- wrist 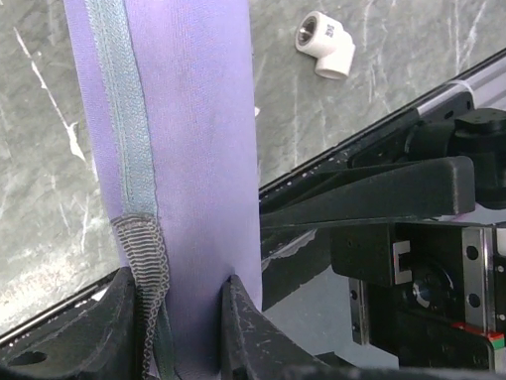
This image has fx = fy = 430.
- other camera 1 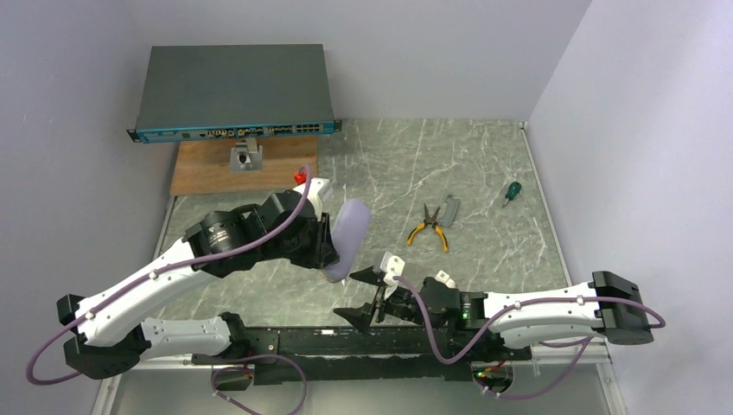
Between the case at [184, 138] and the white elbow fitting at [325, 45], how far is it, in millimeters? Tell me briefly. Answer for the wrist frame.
About 349 millimeters, straight-line.

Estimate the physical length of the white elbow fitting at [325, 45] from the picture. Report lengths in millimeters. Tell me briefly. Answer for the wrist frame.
My estimate is 69 millimeters.

